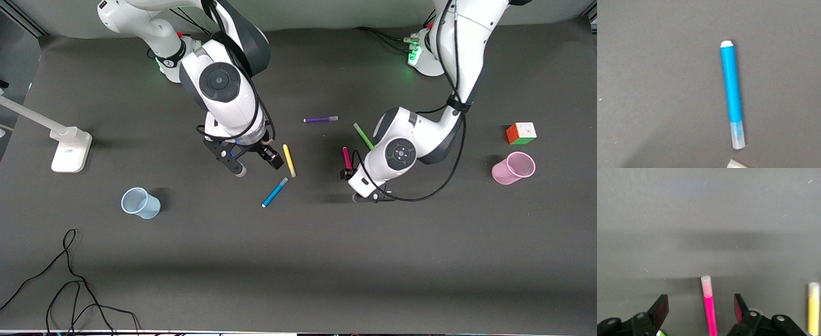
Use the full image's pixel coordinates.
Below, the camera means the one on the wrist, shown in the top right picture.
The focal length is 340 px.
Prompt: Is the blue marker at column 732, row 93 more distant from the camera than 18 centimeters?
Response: yes

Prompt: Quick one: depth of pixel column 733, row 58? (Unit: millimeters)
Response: 404 millimeters or so.

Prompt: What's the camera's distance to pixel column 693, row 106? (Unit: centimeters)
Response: The depth is 42.5 centimeters.

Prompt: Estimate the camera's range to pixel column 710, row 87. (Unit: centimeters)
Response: It's roughly 42.0 centimeters from the lens.

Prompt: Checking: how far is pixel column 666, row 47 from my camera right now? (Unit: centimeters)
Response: Estimated at 42.1 centimeters.

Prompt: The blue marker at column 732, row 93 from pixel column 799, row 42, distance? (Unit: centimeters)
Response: Looks like 10.2 centimeters.

